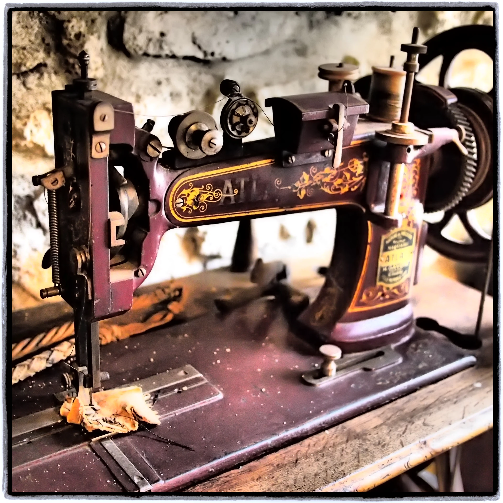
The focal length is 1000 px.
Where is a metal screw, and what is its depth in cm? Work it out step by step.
Pixel: (330, 358)
Endpoints: (329, 375), (331, 344)
Span in pixels = √((331 − 329)² + (375 − 344)²) = 31 px
True span ≈ 2.3 cm
Depth = focal length × true span ÷ span in pixels = 1000 × 2.3 ÷ 31 = 74.2 cm
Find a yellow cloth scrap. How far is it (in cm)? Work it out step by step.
Pixel: (110, 411)
Endpoints: (59, 413), (154, 411)
Span in pixels = √((154 − 59)² + (413 − 411)²) = 95 px
True span ≈ 6.5 cm
Depth = focal length × true span ÷ span in pixels = 1000 × 6.5 ÷ 95 = 68.4 cm
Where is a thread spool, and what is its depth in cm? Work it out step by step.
Pixel: (386, 93)
Endpoints: (383, 121), (389, 68)
Span in pixels = √((389 − 383)² + (121 − 68)²) = 53 px
True span ≈ 4.0 cm
Depth = focal length × true span ÷ span in pixels = 1000 × 4.0 ÷ 53 = 75.5 cm
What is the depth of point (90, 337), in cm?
66.3
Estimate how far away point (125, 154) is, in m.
0.633
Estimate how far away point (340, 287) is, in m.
0.790
